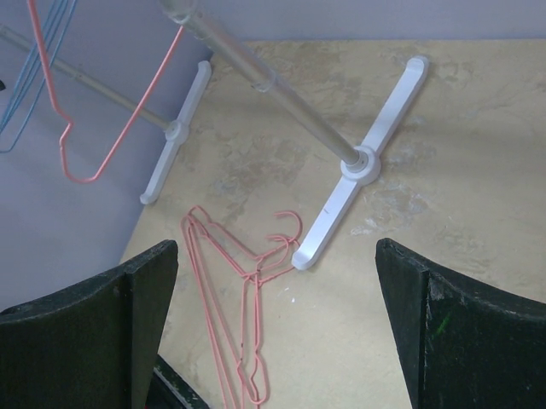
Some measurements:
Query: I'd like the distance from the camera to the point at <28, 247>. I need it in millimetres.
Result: The distance between the lens and the point at <28, 247> is 702 millimetres.
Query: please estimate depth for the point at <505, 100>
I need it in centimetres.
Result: In this image, the depth of the point at <505, 100> is roughly 44.7 centimetres.
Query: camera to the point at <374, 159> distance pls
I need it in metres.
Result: The depth of the point at <374, 159> is 0.500 metres.
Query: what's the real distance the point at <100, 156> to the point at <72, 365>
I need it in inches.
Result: Taking depth into account, the point at <100, 156> and the point at <72, 365> are 31.1 inches apart.
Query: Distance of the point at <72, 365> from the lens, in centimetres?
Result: The estimated depth of the point at <72, 365> from the camera is 7.4 centimetres.
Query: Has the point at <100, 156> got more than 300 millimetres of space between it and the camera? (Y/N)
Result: Y.
